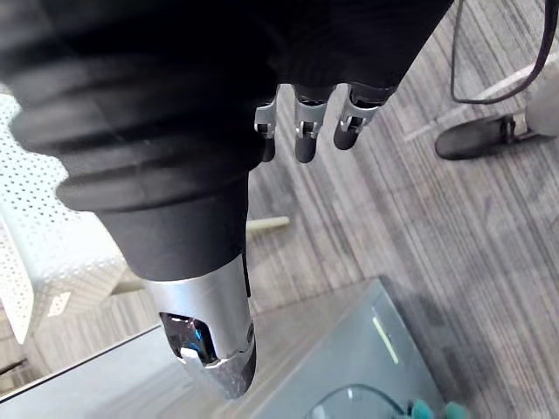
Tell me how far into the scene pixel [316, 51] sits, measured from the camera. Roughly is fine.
0.07 m
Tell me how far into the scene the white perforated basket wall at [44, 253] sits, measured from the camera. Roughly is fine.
0.36 m
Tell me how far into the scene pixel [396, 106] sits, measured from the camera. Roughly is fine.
0.59 m
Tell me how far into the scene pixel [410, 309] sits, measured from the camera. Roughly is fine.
0.61 m
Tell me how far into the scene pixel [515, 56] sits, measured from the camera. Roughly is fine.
0.47 m
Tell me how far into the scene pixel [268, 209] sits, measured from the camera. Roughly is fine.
0.81 m
